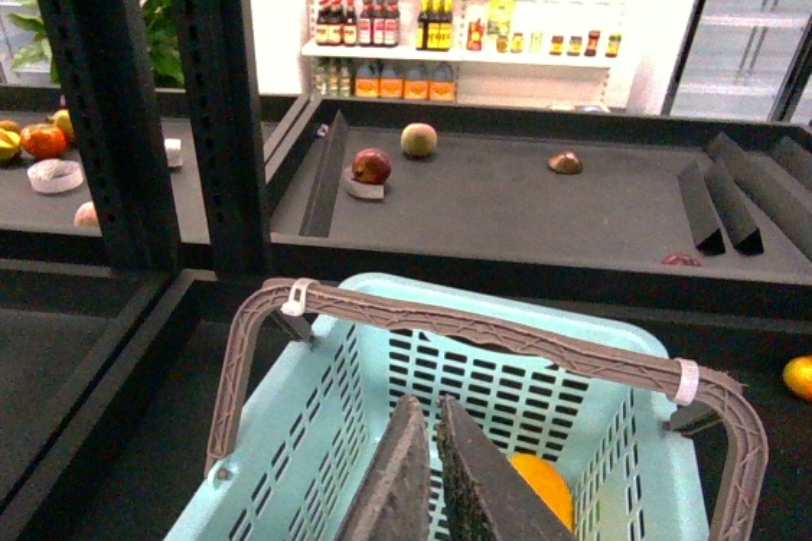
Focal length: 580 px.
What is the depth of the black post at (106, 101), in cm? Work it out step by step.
Real size ≈ 10.0 cm
Opposite edges: (70, 111), (154, 88)
Apparent size = √((154 - 70)² + (111 - 88)²) = 87 px
Depth = focal length · real size / apparent size = 580 · 10.0 / 87 = 66.7 cm
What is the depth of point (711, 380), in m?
0.27
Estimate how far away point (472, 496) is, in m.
0.07
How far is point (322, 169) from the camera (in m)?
1.19
